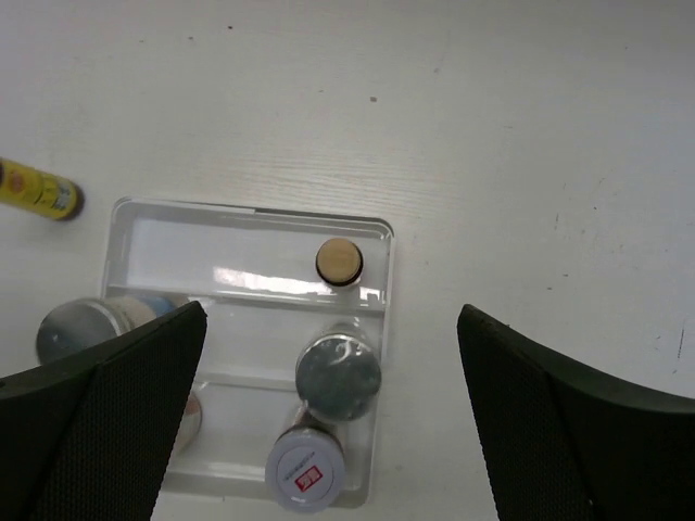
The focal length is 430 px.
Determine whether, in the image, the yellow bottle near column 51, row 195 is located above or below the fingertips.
Above.
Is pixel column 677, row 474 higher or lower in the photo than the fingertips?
Lower.
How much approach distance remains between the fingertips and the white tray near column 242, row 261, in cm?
Roughly 19.5cm.
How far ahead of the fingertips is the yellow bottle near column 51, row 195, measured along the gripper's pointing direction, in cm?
Roughly 22.1cm.
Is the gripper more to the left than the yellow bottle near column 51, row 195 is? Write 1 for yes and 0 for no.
0
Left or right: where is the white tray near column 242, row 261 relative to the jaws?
Left.
